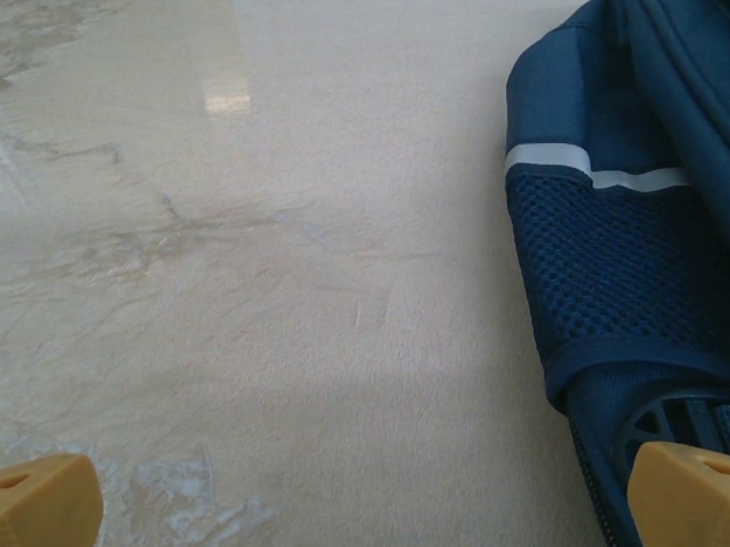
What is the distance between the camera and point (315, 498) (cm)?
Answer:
15 cm.
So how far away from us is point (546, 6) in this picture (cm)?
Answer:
32 cm.
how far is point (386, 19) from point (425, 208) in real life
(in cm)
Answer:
16 cm.
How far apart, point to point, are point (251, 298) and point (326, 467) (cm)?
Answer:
7 cm.
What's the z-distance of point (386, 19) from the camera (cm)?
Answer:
31 cm.
